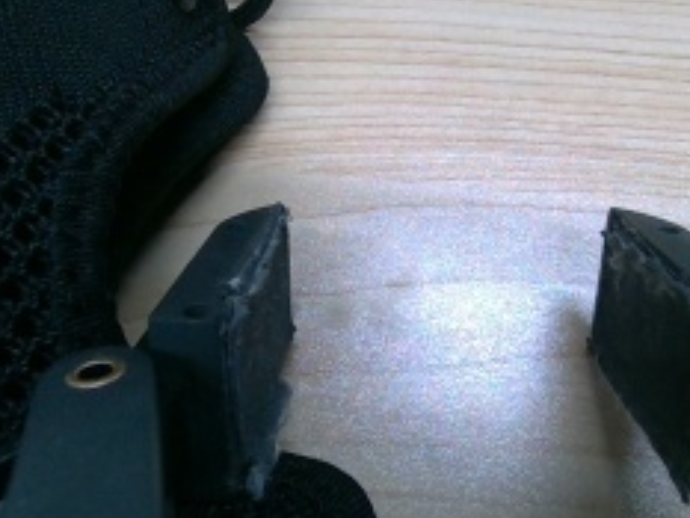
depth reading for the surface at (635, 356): 85 millimetres
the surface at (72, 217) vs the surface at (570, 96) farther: the surface at (570, 96)
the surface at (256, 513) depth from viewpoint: 85 millimetres
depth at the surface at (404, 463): 107 millimetres
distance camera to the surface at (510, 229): 124 millimetres
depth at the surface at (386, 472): 107 millimetres
